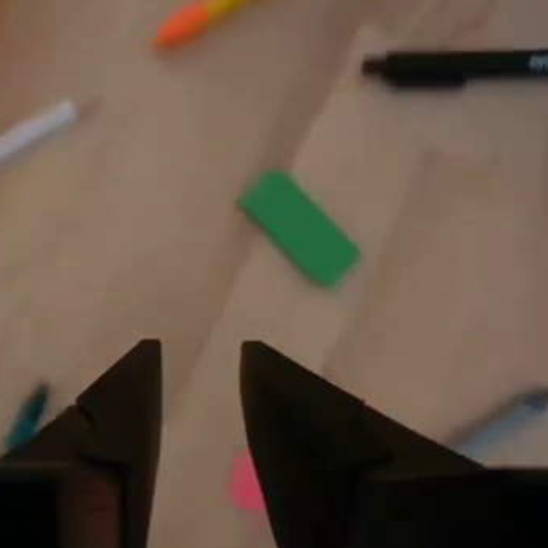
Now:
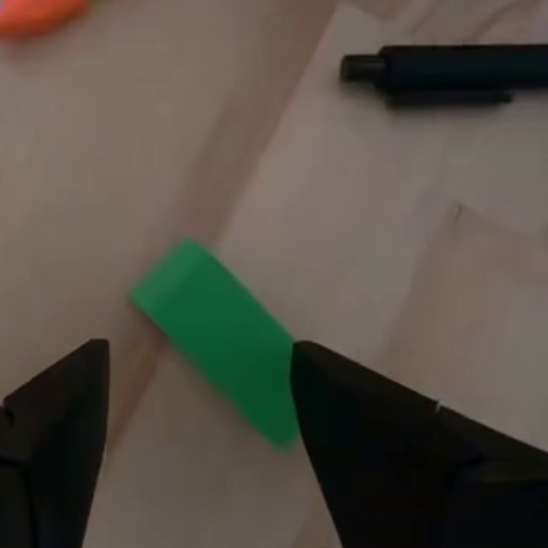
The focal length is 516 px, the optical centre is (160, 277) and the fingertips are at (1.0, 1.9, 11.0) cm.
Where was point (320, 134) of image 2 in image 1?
[350, 105]
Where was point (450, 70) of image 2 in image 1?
[431, 66]
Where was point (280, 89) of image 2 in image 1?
[325, 78]
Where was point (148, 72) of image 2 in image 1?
[246, 67]
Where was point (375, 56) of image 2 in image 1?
[385, 58]
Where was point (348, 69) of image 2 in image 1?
[368, 66]
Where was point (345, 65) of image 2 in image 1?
[365, 64]
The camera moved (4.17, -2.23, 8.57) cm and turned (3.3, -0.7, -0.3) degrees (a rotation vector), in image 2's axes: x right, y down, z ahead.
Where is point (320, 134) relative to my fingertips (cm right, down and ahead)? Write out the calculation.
Same point in image 1: (350, 105)
Lens distortion: small
With the camera's turn undone = (350, 105) rotated by (-3.3, 0.7, 0.3) degrees = (355, 138)
Shift in x = 355 - 320 = 35 px
Pixels from centre = 355 - 160 = 195 px
Depth = (focal length · move right - pixels from centre · move ahead) / shift = (516 · 4.17 - 195 · 8.57) / 35 = (2151.72 - 1671.15) / 35 = 480.57 / 35 = 13.7 cm
Right of the camera = (x - centre x) · depth / focal length = (320 - 160) · 13.7 / 516 = 4.2 cm
Down from the camera = (y - centre y) · depth / focal length = (134 - 277) · 13.7 / 516 = -3.8 cm
From the fingertips = (right, down, depth) - fingertips = (4.2, -3.8, 13.7) - (1.0, 1.9, 11.0) = (3.2, -5.7, 2.7) cm
Is that point where the fingertips would close? no
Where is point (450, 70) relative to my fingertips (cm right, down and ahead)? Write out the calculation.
Same point in image 1: (431, 66)
Lens distortion: small
With the camera's turn undone = (431, 66) rotated by (-3.3, 0.7, 0.3) degrees = (434, 100)
Shift in y = 100 - 70 = 30 px
Pixels from centre = 100 - 277 = -177 px
Depth = (focal length · move down - pixels from centre · move ahead) / shift = (516 · (-2.23) - (-177) · 8.57) / 30 = (-1150.68 - (-1516.89)) / 30 = 366.21 / 30 = 12.2 cm
Right of the camera = (x - centre x) · depth / focal length = (450 - 160) · 12.2 / 516 = 6.9 cm
Down from the camera = (y - centre y) · depth / focal length = (70 - 277) · 12.2 / 516 = -4.9 cm
From the fingertips = (right, down, depth) - fingertips = (6.9, -4.9, 12.2) - (1.0, 1.9, 11.0) = (5.9, -6.8, 1.2) cm
Is that point where the fingertips would close? no
